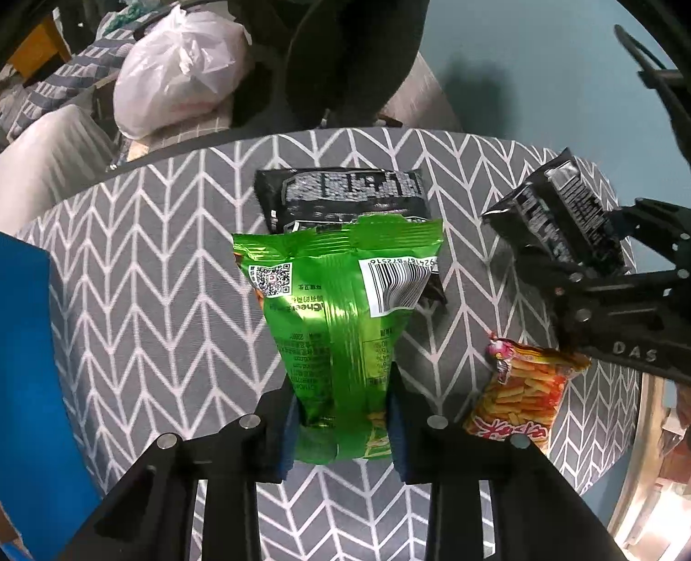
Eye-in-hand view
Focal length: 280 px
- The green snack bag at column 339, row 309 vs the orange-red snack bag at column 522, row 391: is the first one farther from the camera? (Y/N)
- N.
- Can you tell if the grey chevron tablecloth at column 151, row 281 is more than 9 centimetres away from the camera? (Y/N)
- Y.
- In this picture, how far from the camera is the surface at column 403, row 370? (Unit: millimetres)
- Approx. 163 millimetres.
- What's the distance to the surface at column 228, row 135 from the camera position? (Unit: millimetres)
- Approx. 253 millimetres.
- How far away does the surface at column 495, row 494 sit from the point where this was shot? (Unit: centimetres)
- Approx. 5.4 centimetres.
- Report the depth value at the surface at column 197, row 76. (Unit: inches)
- Approx. 12.3 inches.
